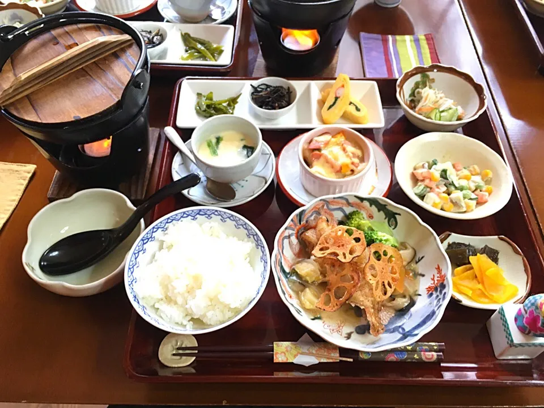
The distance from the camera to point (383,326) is 426 millimetres.
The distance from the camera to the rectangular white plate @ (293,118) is 609 millimetres.
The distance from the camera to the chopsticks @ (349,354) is 427 millimetres.
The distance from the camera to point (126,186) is 543 millimetres.
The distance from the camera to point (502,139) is 599 millimetres.
